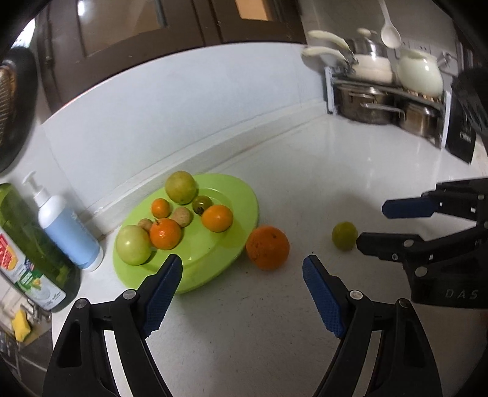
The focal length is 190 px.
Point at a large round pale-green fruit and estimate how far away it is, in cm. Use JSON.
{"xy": [180, 186], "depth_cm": 26.3}
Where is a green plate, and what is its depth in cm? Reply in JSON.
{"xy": [206, 253], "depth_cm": 20.8}
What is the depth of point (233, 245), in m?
0.196
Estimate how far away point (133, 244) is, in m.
0.190
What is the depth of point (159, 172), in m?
0.321
